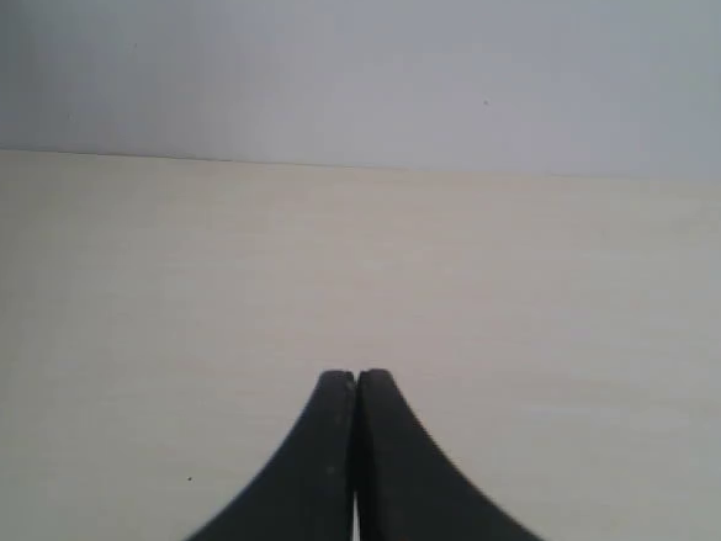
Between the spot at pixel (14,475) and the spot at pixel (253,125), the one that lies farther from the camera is the spot at pixel (253,125).
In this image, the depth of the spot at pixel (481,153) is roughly 66.2 cm.
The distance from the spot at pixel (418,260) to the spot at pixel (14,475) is 32.3 cm.
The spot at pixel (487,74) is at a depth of 61.4 cm.
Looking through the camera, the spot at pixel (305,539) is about 6.6 cm away.
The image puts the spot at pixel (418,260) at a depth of 51.8 cm.
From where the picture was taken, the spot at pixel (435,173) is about 67.1 cm away.
